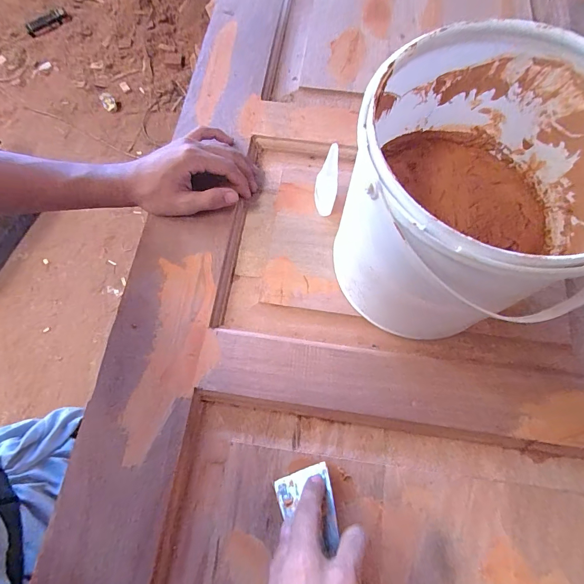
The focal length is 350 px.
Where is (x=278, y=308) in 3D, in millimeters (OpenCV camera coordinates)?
(-15, 17, 370)

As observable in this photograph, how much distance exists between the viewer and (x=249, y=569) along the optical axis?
293 millimetres

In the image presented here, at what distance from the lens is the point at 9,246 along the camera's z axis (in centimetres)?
146.6

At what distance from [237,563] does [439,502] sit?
0.181 meters

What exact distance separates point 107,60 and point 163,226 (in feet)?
7.301

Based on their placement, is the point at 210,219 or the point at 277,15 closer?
the point at 210,219

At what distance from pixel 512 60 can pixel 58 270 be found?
1790 mm

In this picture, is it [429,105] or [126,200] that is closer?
[429,105]

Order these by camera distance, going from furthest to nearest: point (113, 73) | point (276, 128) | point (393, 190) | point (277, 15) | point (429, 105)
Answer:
point (113, 73)
point (277, 15)
point (276, 128)
point (429, 105)
point (393, 190)

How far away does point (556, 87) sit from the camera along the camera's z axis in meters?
0.255

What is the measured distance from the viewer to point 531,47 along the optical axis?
9.52 inches

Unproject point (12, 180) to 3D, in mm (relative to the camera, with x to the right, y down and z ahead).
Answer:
(-260, -104, 325)

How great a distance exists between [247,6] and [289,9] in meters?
0.063

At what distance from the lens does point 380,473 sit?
12.36 inches

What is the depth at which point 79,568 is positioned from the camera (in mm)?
288

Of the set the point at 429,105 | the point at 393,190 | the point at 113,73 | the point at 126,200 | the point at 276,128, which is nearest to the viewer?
the point at 393,190

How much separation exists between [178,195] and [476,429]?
372 mm

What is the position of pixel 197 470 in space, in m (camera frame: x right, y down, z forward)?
(-0.087, 0.164, 0.320)

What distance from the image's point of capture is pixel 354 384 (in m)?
0.332

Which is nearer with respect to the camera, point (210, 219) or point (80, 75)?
point (210, 219)

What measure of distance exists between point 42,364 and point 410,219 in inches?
67.41

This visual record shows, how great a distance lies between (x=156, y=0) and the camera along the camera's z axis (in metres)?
1.945

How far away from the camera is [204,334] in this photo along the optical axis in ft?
1.149
